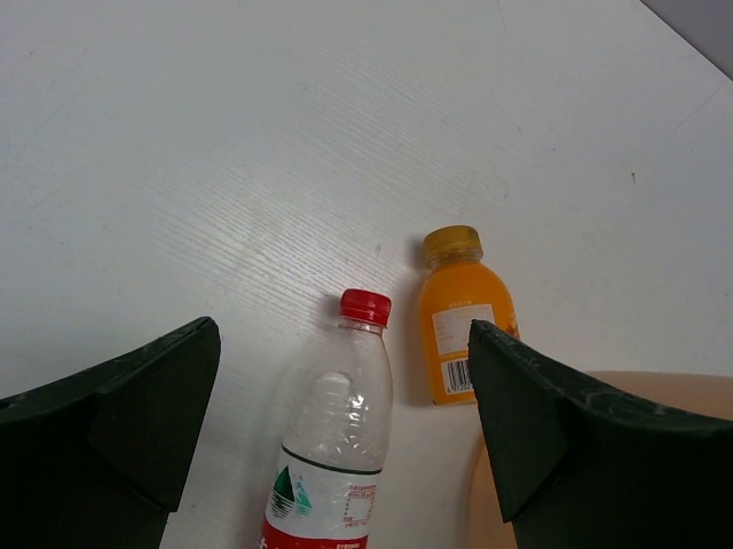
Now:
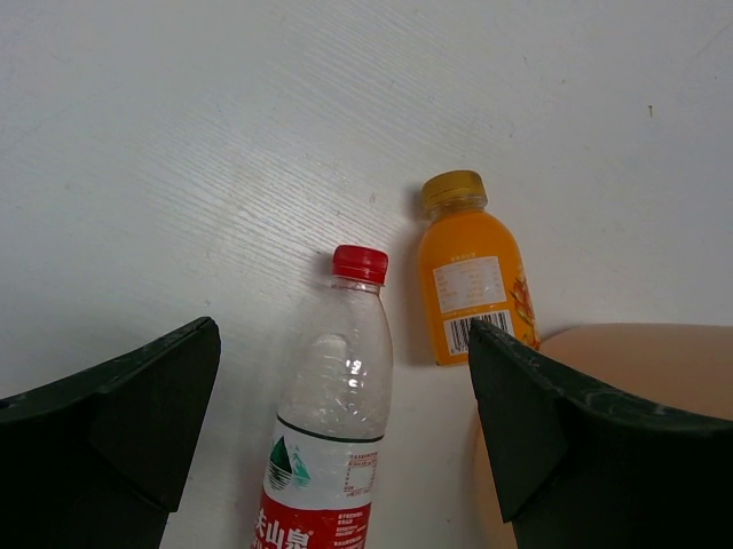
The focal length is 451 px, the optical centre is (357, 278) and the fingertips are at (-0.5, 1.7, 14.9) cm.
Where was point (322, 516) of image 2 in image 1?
[321, 545]
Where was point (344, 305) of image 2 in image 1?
[348, 345]
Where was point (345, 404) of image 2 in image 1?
[347, 436]
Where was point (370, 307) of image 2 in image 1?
[373, 347]
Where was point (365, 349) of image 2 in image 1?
[367, 386]
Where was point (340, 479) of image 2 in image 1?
[340, 509]
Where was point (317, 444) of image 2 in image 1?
[320, 474]
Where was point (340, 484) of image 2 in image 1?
[340, 514]
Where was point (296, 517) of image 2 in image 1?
[296, 545]
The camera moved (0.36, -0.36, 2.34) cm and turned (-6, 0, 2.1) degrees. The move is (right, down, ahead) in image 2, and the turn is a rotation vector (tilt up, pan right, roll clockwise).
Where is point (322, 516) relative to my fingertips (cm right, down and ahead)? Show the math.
In image 1: (321, 545)
Lens distortion: small
Without the rotation = (321, 545) rotated by (6, 0, -2.1) degrees = (331, 486)
Shift in y = 486 − 516 = -30 px
Pixels from centre = 486 − 278 = 208 px
Depth = (focal length × move down − pixels from centre × move ahead) / shift = (451 × (-0.36) − 208 × 2.34) / (-30) = (-162.36 − 486.72) / (-30) = -649.08 / (-30) = 21.6 cm
Right of the camera = (x − centre x) × depth / focal length = (322 − 357) × 21.6 / 451 = -1.7 cm
Down from the camera = (y − centre y) × depth / focal length = (516 − 278) × 21.6 / 451 = 11.4 cm
Offset = (right, down, depth) − fingertips = (-1.7, 11.4, 21.6) − (-0.5, 1.7, 14.9) = (-1.2, 9.7, 6.7) cm
If I closed now, would that point be between the fingertips? no
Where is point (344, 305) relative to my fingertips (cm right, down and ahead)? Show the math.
In image 1: (348, 345)
Lens distortion: small
Without the rotation = (348, 345) rotated by (6, 0, -2.1) degrees = (350, 298)
Shift in y = 298 − 305 = -7 px, too small to triangulate
Depth ≈ 25.6 cm
Right of the camera = (x − centre x) × depth / focal length = (344 − 357) × 25.6 / 451 = -0.7 cm
Down from the camera = (y − centre y) × depth / focal length = (305 − 278) × 25.6 / 451 = 1.5 cm
Offset = (right, down, depth) − fingertips = (-0.7, 1.5, 25.6) − (-0.5, 1.7, 14.9) = (-0.2, -0.2, 10.7) cm
If I closed now, would that point be between the fingertips? no
